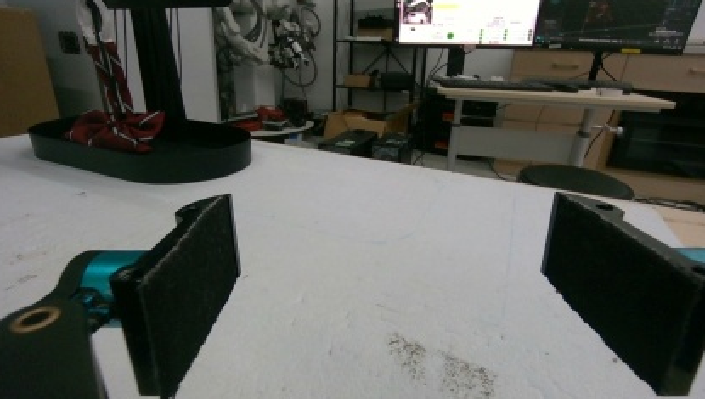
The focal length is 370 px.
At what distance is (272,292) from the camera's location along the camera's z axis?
211 mm

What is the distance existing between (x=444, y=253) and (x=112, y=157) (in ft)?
1.101

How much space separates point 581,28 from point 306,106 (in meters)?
2.330

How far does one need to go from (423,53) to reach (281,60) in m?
1.180

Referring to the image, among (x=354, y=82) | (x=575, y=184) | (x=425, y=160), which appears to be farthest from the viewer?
(x=354, y=82)

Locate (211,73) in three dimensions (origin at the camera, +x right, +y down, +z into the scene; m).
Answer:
(-0.828, -0.739, 2.156)

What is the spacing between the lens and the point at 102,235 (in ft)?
0.877

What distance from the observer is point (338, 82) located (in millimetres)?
3398

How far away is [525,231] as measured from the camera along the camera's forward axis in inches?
11.60

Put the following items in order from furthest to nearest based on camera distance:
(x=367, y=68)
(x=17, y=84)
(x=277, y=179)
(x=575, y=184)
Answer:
(x=367, y=68) → (x=17, y=84) → (x=575, y=184) → (x=277, y=179)

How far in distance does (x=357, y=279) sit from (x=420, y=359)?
0.224 ft

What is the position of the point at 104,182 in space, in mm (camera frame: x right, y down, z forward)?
(-249, -17, 367)

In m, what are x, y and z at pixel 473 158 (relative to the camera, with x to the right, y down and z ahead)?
(0.945, -0.320, 2.895)

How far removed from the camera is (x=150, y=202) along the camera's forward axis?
0.324 m

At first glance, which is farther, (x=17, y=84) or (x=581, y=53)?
(x=581, y=53)

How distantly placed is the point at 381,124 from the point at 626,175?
157.9 cm

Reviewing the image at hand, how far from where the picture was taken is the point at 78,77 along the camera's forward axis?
1.600 metres

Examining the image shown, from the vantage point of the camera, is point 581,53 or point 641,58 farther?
point 581,53

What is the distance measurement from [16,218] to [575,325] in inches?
15.60

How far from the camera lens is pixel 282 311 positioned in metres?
0.197

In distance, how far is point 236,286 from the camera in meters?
0.215

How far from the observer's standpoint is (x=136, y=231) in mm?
273
